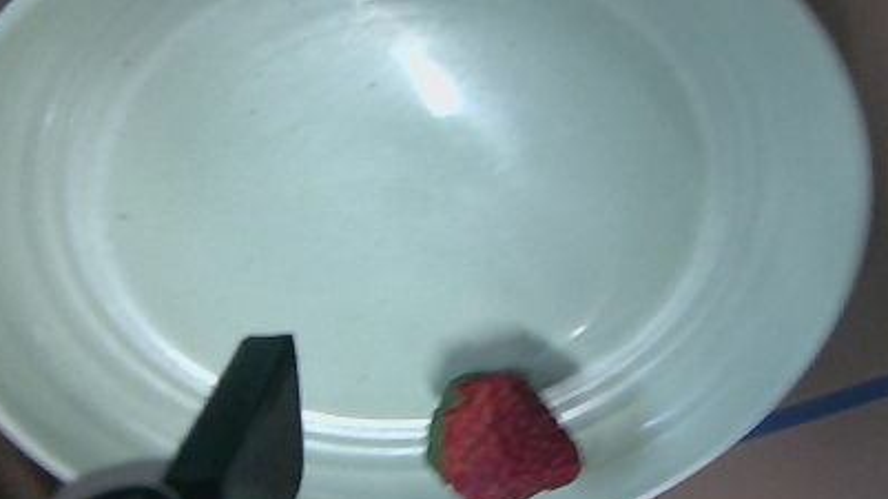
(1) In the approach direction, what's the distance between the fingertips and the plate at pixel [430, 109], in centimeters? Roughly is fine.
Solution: 7 centimeters
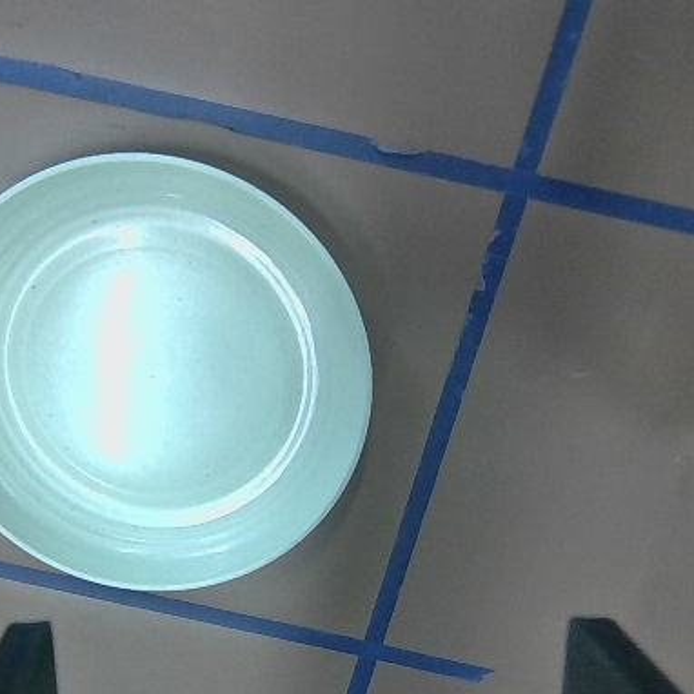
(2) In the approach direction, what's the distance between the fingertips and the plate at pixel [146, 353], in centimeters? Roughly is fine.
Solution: 23 centimeters
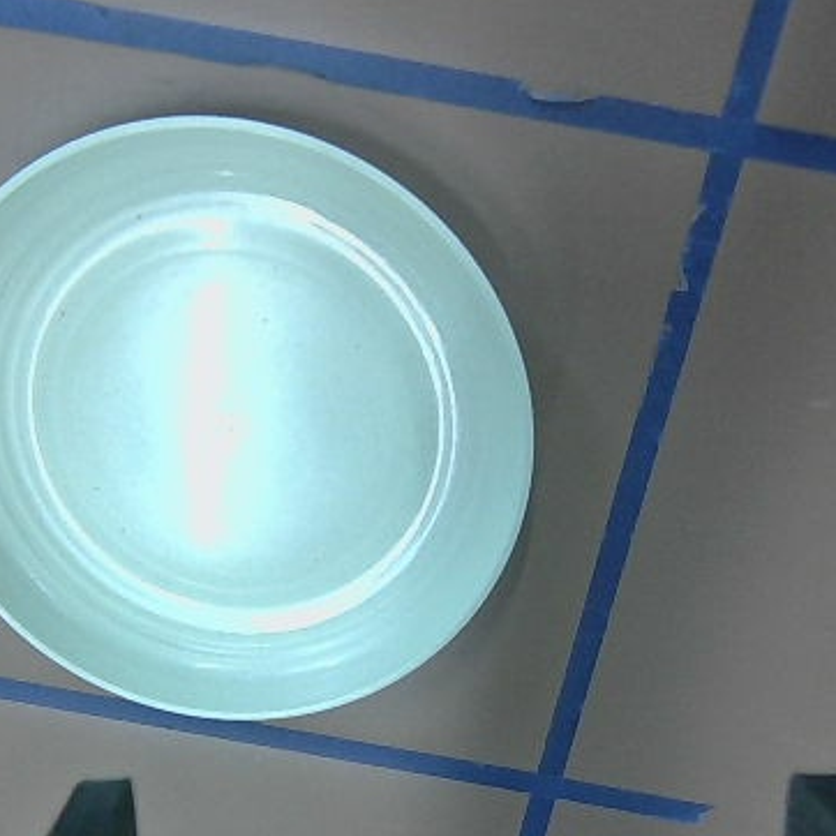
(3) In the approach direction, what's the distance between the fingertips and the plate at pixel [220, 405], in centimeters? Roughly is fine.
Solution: 21 centimeters
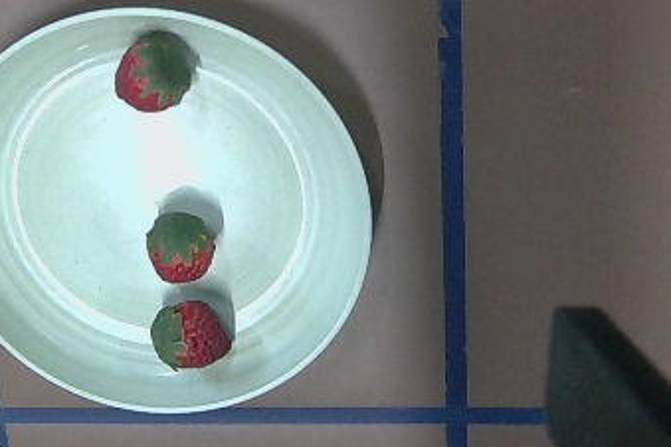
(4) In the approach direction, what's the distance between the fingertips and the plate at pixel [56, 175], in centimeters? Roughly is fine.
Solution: 27 centimeters
